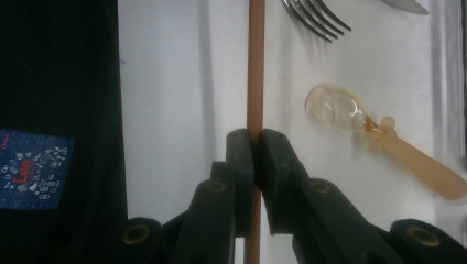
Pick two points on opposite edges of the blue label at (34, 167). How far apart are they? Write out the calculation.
Real size: about 4.9 cm
Opposite edges: (32, 207), (36, 134)
Apparent size = sqrt((36 - 32)^2 + (207 - 134)^2) = 73 px
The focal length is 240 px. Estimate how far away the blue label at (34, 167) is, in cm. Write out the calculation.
Distance = focal length * real size / apparent size = 240 * 4.9 / 73 = 16.1 cm
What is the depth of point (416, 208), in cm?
17.5
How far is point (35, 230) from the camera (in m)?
0.16
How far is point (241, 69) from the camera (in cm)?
15.7
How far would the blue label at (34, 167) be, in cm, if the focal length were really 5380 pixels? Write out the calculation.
Distance = focal length * real size / apparent size = 5380 * 4.9 / 73 = 361.1 cm
